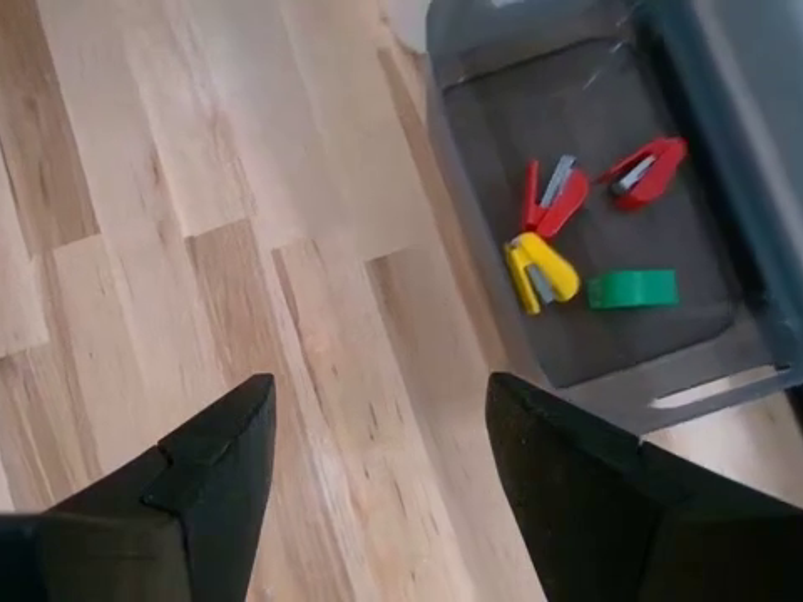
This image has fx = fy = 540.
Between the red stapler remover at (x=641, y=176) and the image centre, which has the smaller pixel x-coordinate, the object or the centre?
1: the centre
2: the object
1

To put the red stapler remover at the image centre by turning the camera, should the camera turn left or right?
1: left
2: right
2

